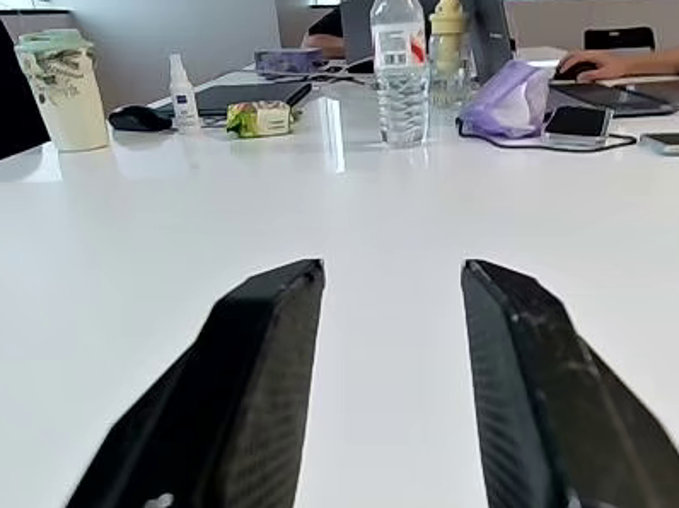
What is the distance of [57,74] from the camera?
2.319 feet

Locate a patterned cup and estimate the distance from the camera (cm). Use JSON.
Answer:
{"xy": [65, 86], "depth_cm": 71.7}

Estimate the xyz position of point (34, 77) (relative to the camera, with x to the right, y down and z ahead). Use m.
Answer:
(-0.380, -0.224, 0.712)

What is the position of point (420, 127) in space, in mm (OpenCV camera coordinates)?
(106, -166, 663)

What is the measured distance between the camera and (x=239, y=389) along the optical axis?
6.4 centimetres

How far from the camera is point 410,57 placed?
624mm

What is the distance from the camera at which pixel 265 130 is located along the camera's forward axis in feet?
2.572

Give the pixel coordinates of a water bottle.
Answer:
(400, 53)

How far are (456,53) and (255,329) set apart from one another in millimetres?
940

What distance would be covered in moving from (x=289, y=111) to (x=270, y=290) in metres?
0.740

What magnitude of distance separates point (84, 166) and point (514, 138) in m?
0.551

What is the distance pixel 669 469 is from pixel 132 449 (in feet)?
0.197

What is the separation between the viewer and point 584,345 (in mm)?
63

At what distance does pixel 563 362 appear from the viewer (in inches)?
2.40

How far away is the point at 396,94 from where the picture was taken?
64.4 cm

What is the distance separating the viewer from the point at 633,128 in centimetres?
68.0

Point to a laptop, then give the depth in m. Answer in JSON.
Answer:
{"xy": [481, 4], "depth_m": 0.839}
